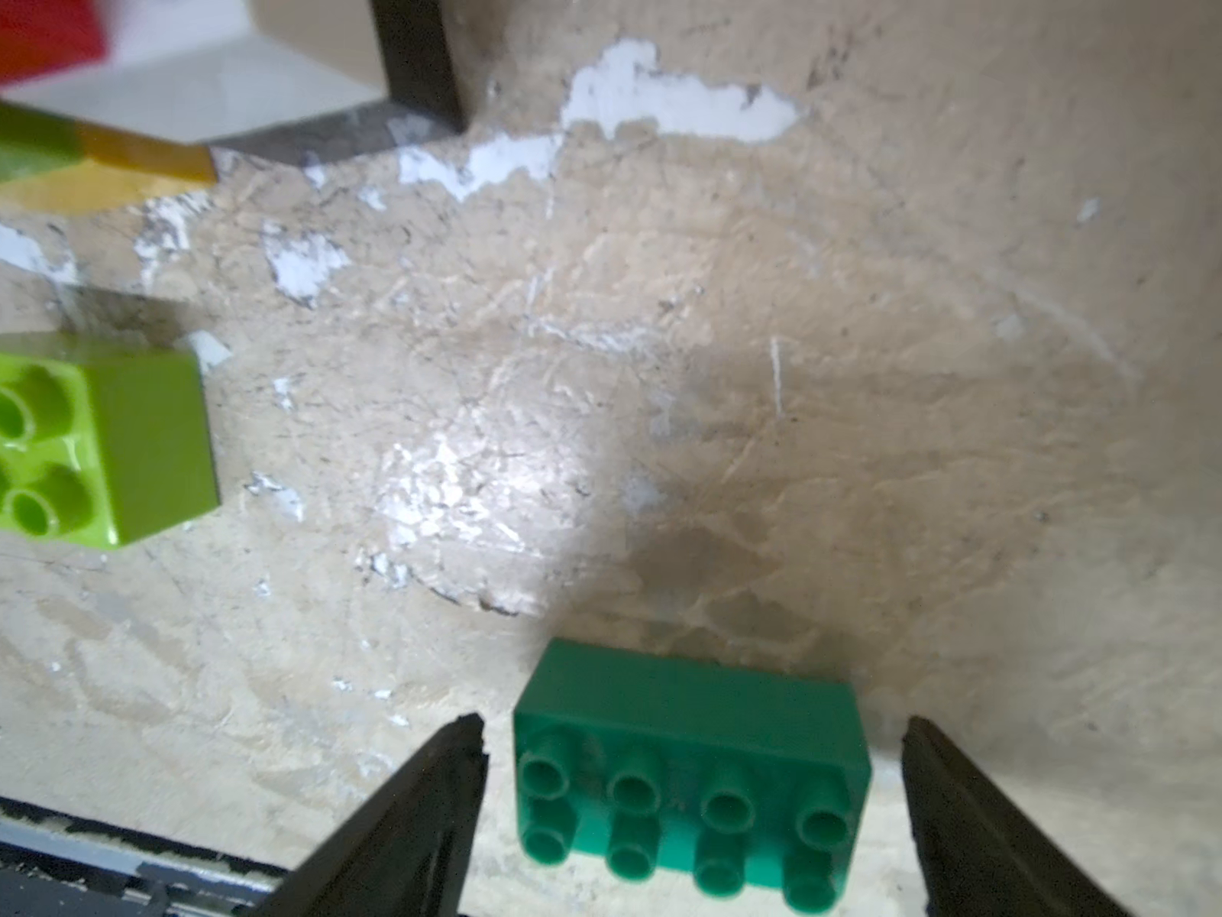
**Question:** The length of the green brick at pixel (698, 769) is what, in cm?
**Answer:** 6.1 cm

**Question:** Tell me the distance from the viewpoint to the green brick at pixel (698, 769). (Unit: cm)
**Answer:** 8.9 cm

